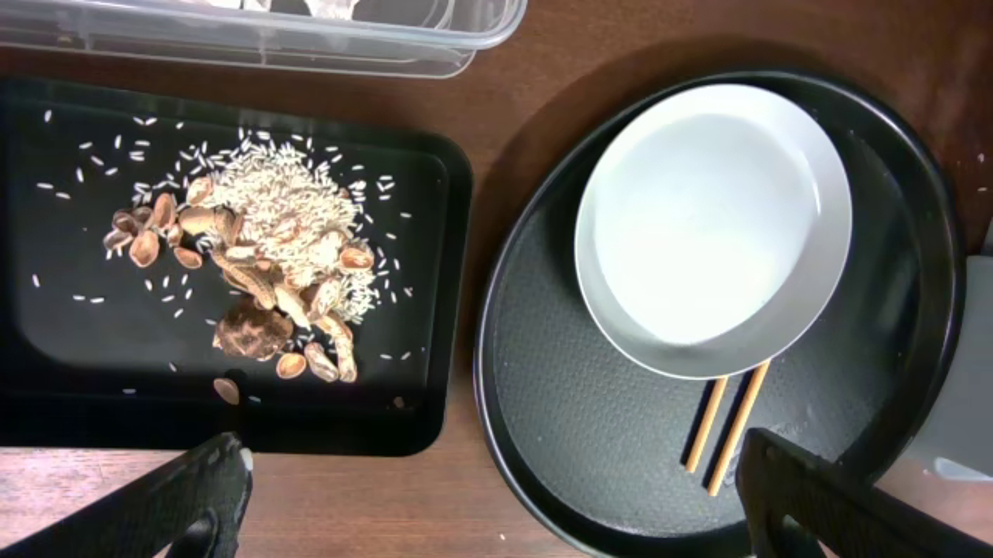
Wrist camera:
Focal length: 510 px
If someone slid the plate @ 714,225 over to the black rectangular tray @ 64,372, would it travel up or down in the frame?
down
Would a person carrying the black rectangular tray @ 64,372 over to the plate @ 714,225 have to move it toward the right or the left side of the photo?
right
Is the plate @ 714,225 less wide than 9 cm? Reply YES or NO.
NO.
